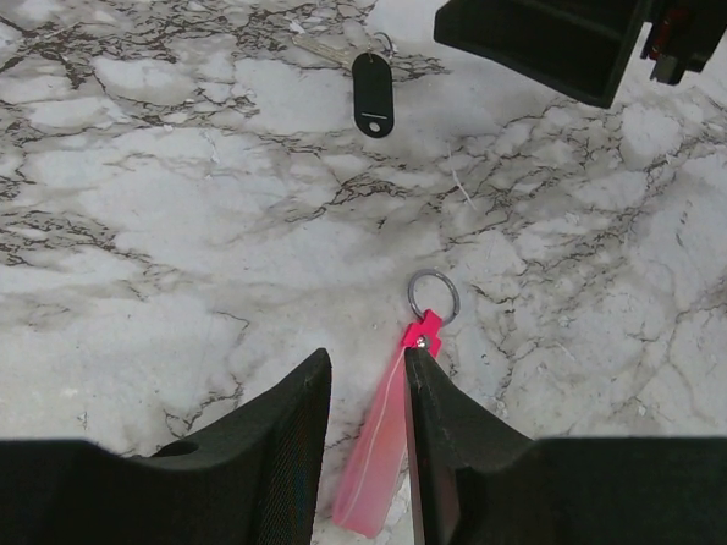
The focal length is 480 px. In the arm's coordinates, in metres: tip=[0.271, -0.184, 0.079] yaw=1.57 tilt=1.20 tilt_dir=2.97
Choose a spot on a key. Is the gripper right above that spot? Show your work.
Key: pixel (370, 70)
Where the gripper would land: (312, 383)
Gap right in the image ≈ 0.023 m
Gap up in the image ≈ 0.168 m
Image right, in the arm's axes = (cos(yaw), sin(yaw)) = (cos(1.57), sin(1.57)) = (0.001, 1.000)
Image up, in the arm's axes = (-sin(yaw), cos(yaw)) = (-1.000, 0.001)
Move = gap right × image right + gap up × image up = 0.023 × (0.001, 1.000) + 0.168 × (-1.000, 0.001) = (-0.168, 0.023) m
Goal = tip + move = (0.271, -0.184) + (-0.168, 0.023) = (0.103, -0.161) m
Length of the move = √((-0.168)² + 0.023²) = 0.170 m
Lined up (within 0.02 m)? 0.170 ≥ 0.02, so no
